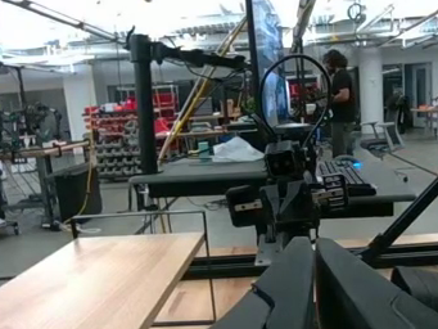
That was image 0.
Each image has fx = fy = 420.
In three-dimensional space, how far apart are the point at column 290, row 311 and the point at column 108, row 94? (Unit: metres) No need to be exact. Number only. 4.93
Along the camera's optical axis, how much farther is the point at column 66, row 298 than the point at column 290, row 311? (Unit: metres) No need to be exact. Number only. 0.59
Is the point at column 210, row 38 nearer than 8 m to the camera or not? Yes
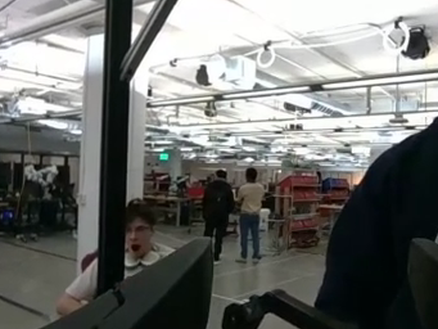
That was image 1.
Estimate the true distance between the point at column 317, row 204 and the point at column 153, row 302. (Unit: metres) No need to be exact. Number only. 5.53
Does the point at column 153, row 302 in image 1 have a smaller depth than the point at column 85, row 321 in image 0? Yes
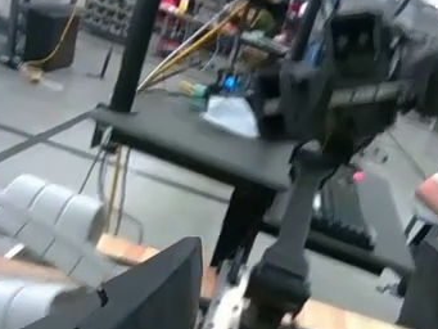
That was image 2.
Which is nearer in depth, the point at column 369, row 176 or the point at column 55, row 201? point at column 55, row 201
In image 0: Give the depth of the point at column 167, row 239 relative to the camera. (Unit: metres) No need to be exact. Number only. 0.83
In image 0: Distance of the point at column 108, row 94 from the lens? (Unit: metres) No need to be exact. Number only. 4.78
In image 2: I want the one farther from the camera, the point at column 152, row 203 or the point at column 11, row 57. point at column 11, row 57
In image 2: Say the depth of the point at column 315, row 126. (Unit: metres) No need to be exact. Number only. 0.33
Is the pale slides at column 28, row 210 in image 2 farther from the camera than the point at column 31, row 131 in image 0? No
